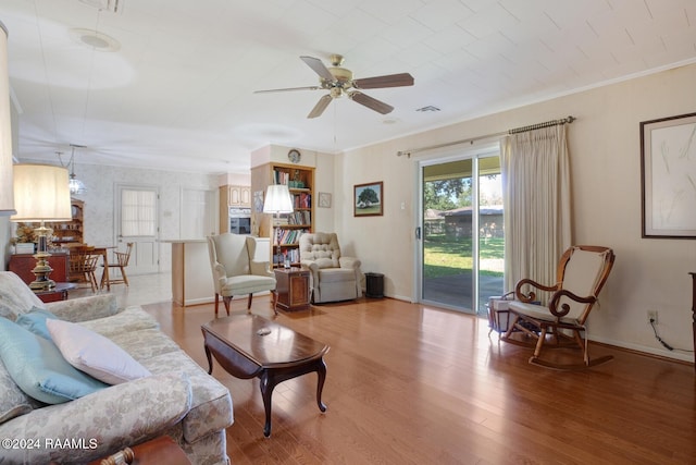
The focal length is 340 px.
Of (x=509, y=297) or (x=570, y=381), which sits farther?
(x=509, y=297)

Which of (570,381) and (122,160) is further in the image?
(122,160)

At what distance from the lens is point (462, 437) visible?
6.15 feet

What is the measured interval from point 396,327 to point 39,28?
4045mm

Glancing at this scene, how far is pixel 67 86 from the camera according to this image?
347 centimetres

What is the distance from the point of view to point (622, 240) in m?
3.25

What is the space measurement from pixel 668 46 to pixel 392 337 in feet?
11.2

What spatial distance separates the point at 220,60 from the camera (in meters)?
2.92

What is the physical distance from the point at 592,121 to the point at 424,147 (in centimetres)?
206

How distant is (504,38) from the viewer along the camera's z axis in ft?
8.43

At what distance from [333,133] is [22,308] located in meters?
4.17

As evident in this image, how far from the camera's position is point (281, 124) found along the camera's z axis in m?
4.75

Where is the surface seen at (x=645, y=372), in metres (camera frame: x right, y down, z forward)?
(2.37, 1.12, 2.71)

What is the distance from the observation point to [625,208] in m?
3.22

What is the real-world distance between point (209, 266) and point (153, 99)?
2.40 m

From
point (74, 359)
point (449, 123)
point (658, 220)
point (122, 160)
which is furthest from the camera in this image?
point (122, 160)

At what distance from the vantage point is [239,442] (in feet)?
6.01

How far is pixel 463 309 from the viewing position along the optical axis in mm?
4602

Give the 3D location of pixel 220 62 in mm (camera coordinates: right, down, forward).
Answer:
(-1111, -1475, 2959)

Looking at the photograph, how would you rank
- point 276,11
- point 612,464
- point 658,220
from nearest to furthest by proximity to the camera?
point 612,464 → point 276,11 → point 658,220

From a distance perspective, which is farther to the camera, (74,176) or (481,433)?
(74,176)

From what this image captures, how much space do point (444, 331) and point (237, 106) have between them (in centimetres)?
352

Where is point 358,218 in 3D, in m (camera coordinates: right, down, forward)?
(0.18, -0.25, 6.09)
